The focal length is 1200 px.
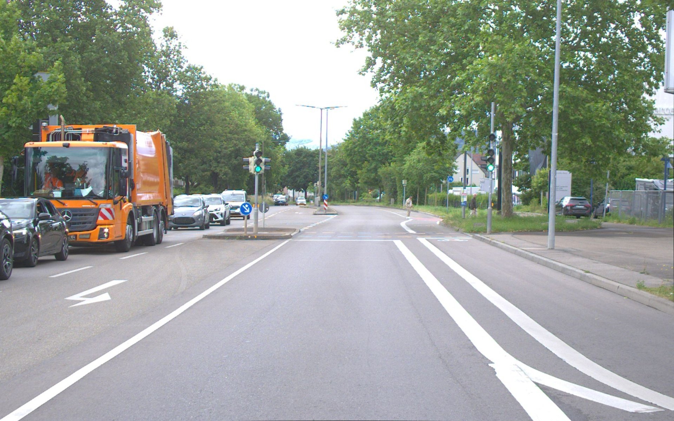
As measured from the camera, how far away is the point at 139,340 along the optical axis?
12.1 meters

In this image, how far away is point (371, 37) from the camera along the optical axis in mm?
50387

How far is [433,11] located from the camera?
5161cm

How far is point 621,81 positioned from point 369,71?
1070cm

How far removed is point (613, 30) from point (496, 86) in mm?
6875

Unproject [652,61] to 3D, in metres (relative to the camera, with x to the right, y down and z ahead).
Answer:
(13.86, -6.26, 52.54)

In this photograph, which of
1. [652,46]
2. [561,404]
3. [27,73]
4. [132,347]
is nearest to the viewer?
[561,404]

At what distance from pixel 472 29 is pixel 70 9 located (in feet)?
84.7

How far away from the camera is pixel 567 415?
8.11 m

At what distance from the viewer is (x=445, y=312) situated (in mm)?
15054

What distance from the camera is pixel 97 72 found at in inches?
2676

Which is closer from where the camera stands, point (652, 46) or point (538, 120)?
point (538, 120)

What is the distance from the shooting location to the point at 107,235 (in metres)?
29.5

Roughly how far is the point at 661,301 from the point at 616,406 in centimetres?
763

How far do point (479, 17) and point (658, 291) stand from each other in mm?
34011

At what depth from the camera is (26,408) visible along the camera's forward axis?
26.7ft

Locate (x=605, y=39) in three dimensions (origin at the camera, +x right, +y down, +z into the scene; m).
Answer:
(11.54, -7.08, 51.32)

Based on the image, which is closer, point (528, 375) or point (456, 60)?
point (528, 375)

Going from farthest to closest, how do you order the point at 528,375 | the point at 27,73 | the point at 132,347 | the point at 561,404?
the point at 27,73
the point at 132,347
the point at 528,375
the point at 561,404

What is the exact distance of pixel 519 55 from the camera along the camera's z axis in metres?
46.8

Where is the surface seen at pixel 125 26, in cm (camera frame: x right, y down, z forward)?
(-1165, -996, 6700)

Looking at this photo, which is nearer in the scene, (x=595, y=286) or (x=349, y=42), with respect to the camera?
(x=595, y=286)

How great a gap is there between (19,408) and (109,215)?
849 inches
